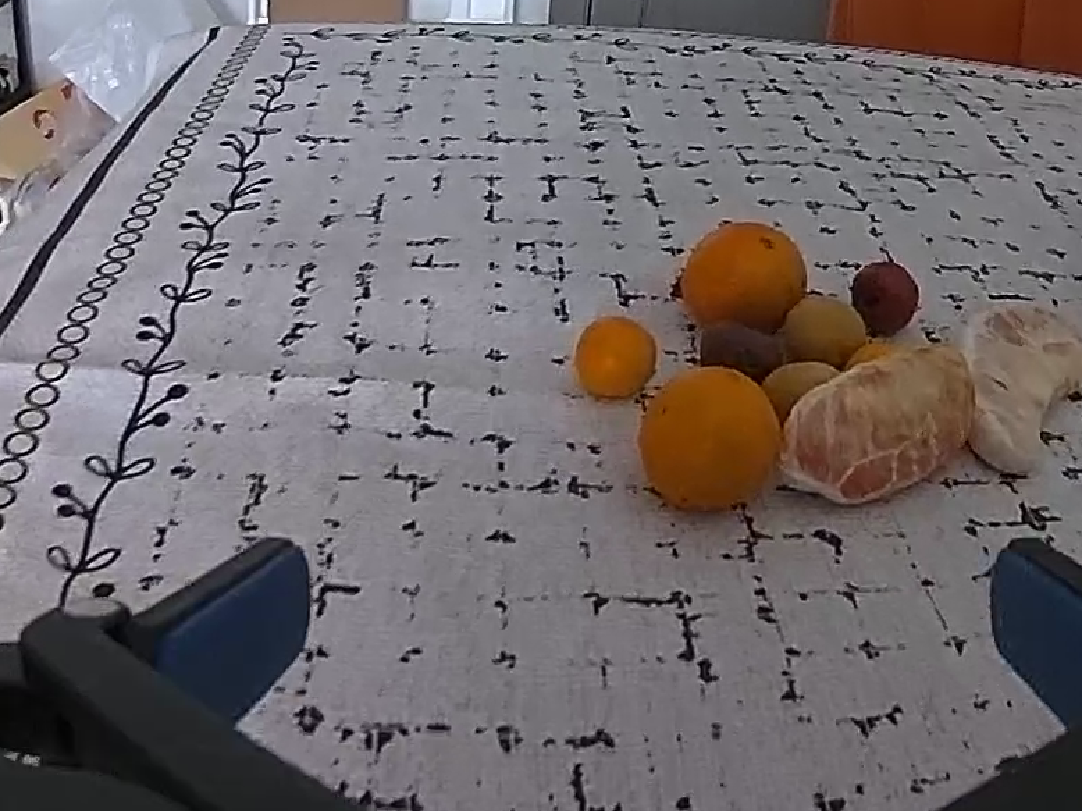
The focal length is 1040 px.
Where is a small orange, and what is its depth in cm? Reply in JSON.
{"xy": [708, 437], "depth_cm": 26.8}
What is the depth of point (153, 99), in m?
0.473
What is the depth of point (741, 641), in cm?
24.1
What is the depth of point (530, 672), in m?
0.225
